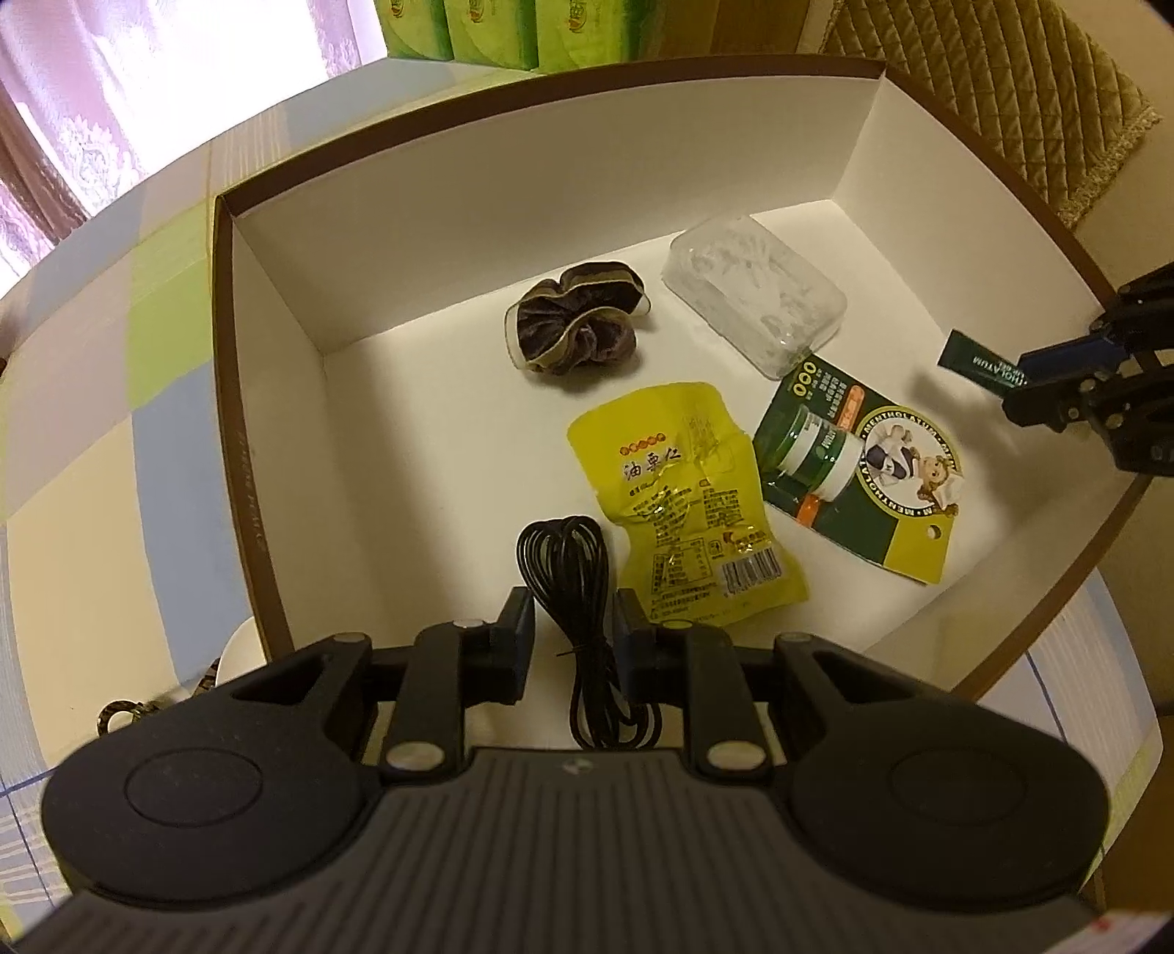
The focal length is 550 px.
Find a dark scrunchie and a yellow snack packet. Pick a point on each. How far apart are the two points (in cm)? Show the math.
Dark scrunchie: pixel (575, 329), depth ≈ 21.1 cm
Yellow snack packet: pixel (683, 500), depth ≈ 21.2 cm
Difference across the image ≈ 7.9 cm
Depth difference = 21.2 - 21.1 = 0.1 cm
Total distance = sqrt(difference across the image^2 + depth difference^2) = sqrt(7.9^2 + 0.1^2) = 7.9 cm
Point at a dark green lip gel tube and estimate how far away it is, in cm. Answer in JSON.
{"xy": [979, 364], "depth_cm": 18.4}
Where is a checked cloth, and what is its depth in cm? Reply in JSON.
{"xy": [110, 441], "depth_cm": 23.7}
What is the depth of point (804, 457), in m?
0.21
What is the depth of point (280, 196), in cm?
16.3
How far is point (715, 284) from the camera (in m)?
0.24
